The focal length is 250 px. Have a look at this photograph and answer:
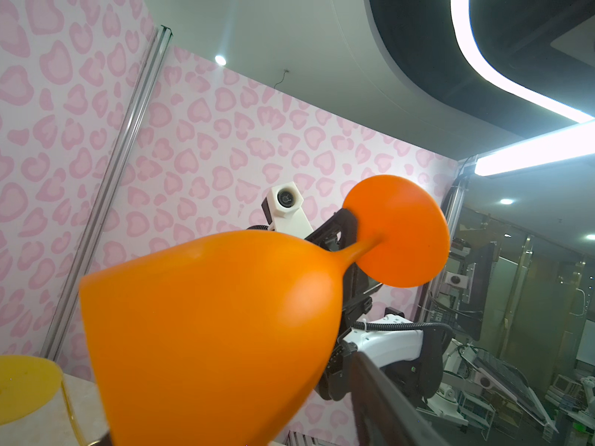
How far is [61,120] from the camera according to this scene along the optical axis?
18.43 inches

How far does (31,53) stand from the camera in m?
0.38

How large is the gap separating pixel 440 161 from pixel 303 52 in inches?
70.20

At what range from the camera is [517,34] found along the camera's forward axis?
183.3 cm

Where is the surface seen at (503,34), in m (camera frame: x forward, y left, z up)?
(1.849, -1.356, 1.179)

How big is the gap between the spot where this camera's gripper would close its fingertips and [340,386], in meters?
0.26

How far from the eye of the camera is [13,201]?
414 millimetres

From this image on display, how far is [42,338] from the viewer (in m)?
0.59

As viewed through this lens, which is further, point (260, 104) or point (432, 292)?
point (432, 292)

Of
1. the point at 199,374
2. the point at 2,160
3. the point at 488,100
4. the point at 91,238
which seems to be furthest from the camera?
the point at 488,100

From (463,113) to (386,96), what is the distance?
71.1 centimetres

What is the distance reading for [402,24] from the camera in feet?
6.80

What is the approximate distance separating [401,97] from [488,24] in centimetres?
69.7

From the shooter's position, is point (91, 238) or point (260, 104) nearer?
point (91, 238)

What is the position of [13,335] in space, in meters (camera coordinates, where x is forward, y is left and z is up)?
(0.496, 0.650, -0.241)

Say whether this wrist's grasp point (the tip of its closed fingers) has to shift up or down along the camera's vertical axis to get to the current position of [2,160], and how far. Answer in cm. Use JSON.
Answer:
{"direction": "up", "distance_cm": 15.3}

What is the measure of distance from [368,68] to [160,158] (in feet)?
6.68

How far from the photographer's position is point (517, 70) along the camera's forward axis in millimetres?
1957

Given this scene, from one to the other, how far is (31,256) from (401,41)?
2.62 m

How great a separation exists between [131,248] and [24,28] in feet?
1.64

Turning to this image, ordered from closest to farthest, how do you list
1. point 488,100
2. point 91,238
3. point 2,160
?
point 2,160
point 91,238
point 488,100

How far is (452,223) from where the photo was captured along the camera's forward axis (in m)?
0.86

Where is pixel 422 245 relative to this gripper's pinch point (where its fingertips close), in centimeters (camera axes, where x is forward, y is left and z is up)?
(6.9, -8.7, 3.8)

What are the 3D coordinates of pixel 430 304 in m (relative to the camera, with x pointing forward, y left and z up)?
(0.834, -0.407, -0.239)

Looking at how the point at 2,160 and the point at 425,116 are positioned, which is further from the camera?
the point at 425,116

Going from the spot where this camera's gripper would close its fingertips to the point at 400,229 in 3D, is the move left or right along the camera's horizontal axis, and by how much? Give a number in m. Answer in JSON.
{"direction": "right", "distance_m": 0.077}

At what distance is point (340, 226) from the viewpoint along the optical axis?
0.655ft
